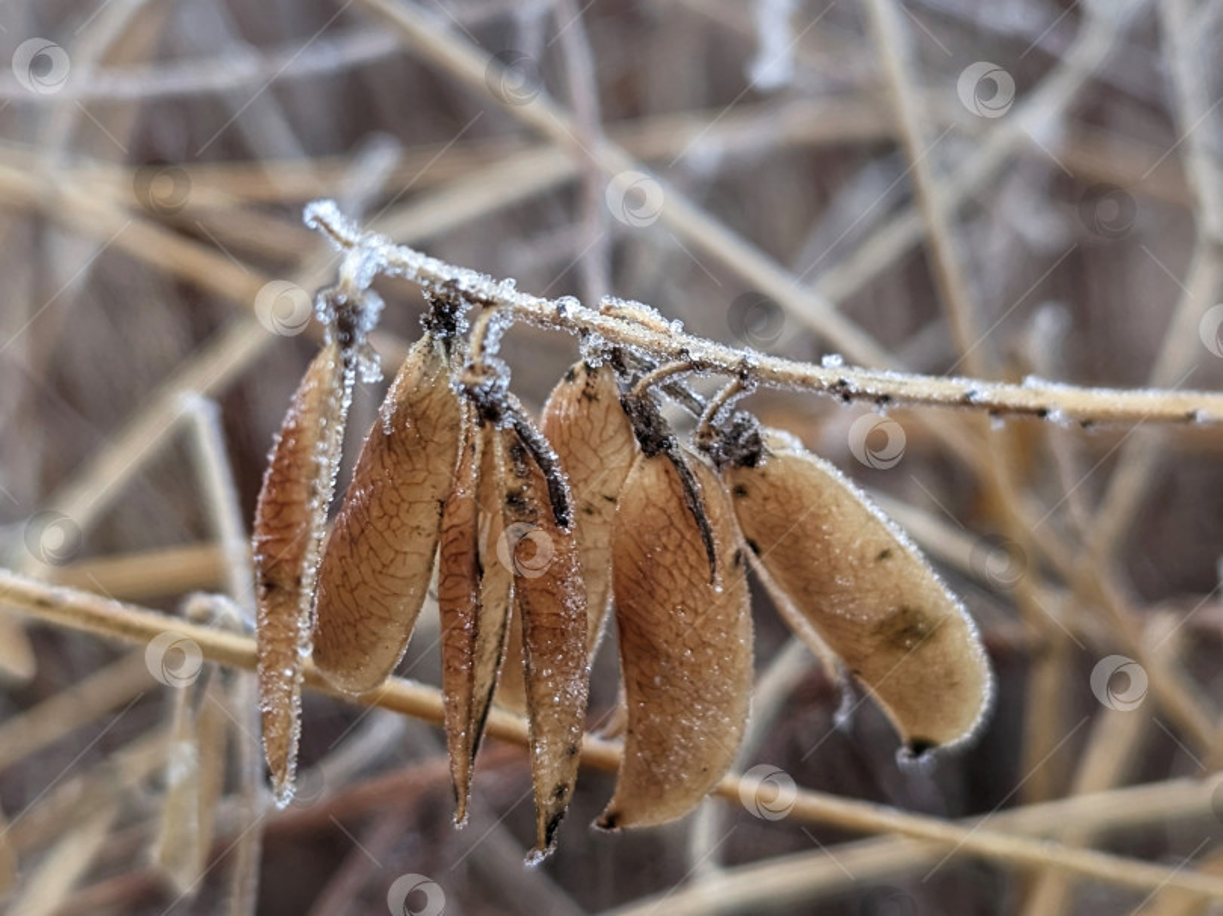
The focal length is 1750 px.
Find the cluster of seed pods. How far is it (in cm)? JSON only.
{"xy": [580, 568], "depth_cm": 9.7}
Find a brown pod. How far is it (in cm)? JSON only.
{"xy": [293, 551], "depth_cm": 9.4}
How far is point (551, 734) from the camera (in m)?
0.094
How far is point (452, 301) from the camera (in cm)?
9.7
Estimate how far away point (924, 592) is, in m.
0.104
